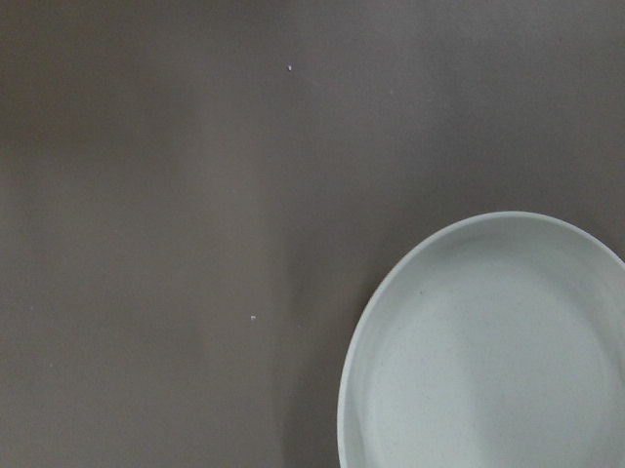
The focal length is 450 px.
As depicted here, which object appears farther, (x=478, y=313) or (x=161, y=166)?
(x=478, y=313)

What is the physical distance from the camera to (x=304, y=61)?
0.25 metres

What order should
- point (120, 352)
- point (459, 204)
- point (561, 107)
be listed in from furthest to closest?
1. point (561, 107)
2. point (459, 204)
3. point (120, 352)

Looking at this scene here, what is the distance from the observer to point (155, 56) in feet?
0.76

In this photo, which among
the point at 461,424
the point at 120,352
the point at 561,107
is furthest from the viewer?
the point at 561,107

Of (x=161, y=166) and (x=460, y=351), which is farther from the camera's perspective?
(x=460, y=351)

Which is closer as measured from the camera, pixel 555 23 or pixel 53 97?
pixel 53 97

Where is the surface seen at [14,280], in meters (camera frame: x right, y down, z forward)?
(-0.135, 0.020, 0.204)

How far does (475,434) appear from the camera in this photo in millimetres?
242

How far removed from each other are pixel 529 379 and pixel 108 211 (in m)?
0.24

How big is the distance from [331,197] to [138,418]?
14.3cm

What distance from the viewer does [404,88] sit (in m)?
0.26

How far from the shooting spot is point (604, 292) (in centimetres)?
26.3

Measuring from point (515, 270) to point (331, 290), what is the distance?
108 mm

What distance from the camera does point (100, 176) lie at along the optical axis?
0.22m

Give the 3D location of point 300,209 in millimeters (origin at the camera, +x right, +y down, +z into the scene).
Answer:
(-7, -14, 239)

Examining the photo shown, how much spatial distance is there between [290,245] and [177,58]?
0.369 ft

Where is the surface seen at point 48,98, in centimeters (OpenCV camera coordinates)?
(-12.7, -6.6, 21.7)

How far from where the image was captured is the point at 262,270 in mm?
230

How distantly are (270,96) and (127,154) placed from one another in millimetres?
79

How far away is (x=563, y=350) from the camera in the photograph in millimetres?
262

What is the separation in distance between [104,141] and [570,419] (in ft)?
0.96

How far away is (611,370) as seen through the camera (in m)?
0.27
